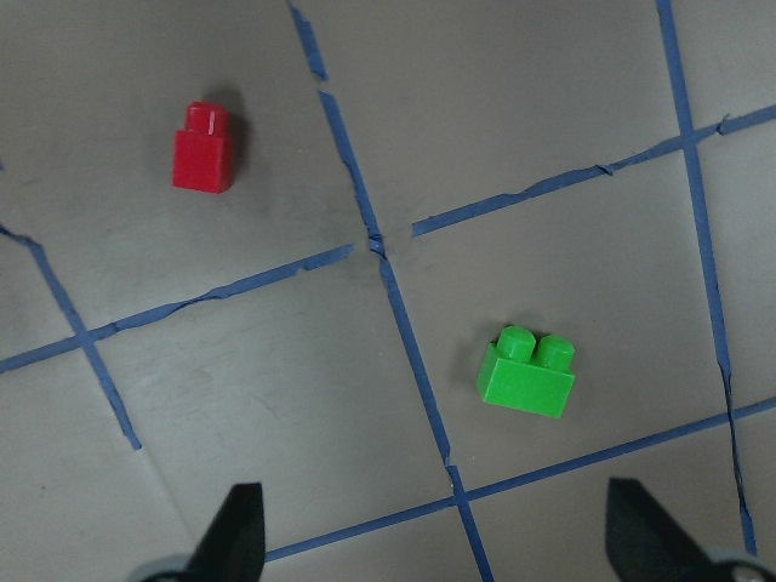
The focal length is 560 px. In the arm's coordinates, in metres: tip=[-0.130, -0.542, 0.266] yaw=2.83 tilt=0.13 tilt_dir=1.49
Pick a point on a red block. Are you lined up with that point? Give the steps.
Red block: at (203, 144)
Going straight down, the gripper lands at: (395, 280)
Offset right in the picture: about -0.124 m
Offset up in the picture: about 0.103 m
Picture right, in the arm's axes = (cos(yaw), sin(yaw)) = (cos(2.83), sin(2.83)) = (-0.952, 0.307)
Picture up, in the arm's axes = (-sin(yaw), cos(yaw)) = (-0.307, -0.952)
Move = offset right * picture right + offset up * picture up = -0.124 * (-0.952, 0.307) + 0.103 * (-0.307, -0.952) = (0.086, -0.136) m
New position = tip + move = (-0.130, -0.542) + (0.086, -0.136) = (-0.044, -0.678) m
Length of the move = sqrt(0.086^2 + (-0.136)^2) = 0.161 m
Lined up (within 0.02 m)? 0.161 >= 0.02, so no
